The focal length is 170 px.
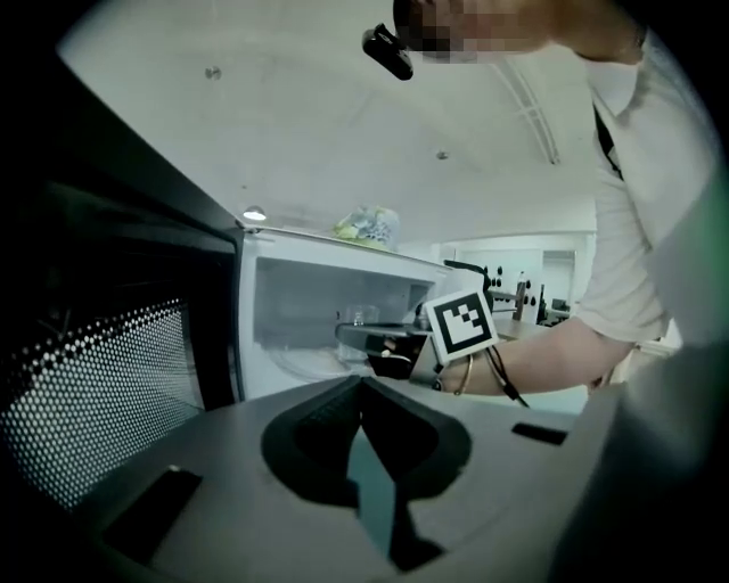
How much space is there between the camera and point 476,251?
15.279 ft

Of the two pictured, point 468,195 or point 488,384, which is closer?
point 488,384

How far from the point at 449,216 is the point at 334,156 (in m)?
2.836

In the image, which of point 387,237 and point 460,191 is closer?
point 387,237

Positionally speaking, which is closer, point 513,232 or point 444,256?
point 513,232

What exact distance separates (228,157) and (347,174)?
265.1 centimetres

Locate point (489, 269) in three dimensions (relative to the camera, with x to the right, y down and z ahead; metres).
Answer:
(3.653, -0.638, 4.380)

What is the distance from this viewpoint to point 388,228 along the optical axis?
25.4cm

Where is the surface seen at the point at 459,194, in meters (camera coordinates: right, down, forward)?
(2.118, -2.164, 3.251)

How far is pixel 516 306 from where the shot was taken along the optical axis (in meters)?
2.300

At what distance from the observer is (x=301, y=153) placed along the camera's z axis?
9.121 ft

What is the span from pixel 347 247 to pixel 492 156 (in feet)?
12.998

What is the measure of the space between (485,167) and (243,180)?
5.407 metres

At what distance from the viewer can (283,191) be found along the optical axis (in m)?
4.022

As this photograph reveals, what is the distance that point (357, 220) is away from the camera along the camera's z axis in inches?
10.04

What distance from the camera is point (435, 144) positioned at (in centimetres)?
236.9

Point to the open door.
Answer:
(103,387)

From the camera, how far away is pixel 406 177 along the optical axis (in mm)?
3449
